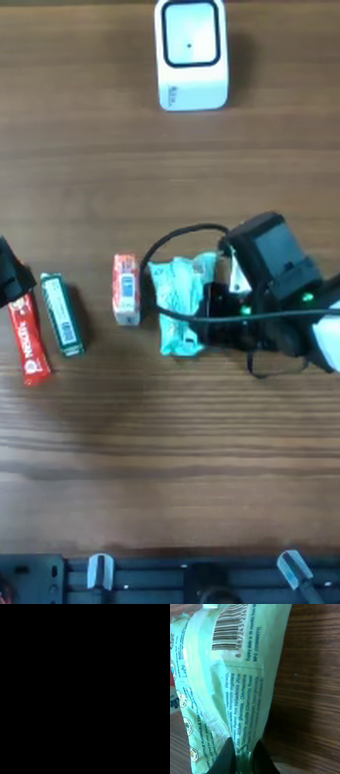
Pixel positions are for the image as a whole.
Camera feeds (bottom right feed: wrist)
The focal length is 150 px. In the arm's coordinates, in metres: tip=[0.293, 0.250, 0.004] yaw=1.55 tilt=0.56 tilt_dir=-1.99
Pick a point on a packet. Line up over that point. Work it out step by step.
Packet: at (233, 684)
Going straight down, the gripper lands at: (257, 732)
Gap right in the picture ≈ 0.005 m (as if seen from straight overhead; perspective puts the point's pixel left of the landing spot)
Gap up in the picture ≈ 0.041 m
Picture right, in the arm's axes = (cos(yaw), sin(yaw)) = (cos(1.55), sin(1.55)) = (0.021, 1.000)
Picture up, in the arm's axes = (-sin(yaw), cos(yaw)) = (-1.000, 0.021)
Move = gap right * picture right + gap up * picture up = 0.005 * (0.021, 1.000) + 0.041 * (-1.000, 0.021) = (-0.041, 0.006) m
Target = tip + move = (0.293, 0.250) + (-0.041, 0.006) = (0.252, 0.256) m
Distance to move = sqrt((-0.041)^2 + 0.006^2) = 0.041 m
Lined up to begin with (within 0.02 m)? 0.041 >= 0.02, so no
